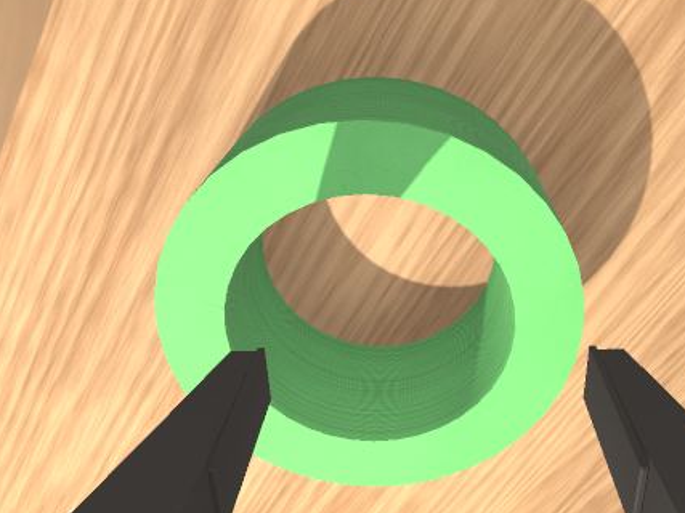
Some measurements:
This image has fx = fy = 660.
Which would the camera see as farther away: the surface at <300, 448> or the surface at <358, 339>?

The surface at <358, 339> is the more distant one.

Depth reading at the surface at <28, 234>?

Somewhere near 22.5 cm.

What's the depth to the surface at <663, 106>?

Somewhere near 18.4 cm.

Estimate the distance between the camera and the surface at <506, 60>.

18.4 cm or so.

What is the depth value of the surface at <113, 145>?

Maybe 20.8 cm.

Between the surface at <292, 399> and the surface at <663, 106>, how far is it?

approx 13.9 cm

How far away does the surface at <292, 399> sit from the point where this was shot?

About 19.5 cm from the camera.

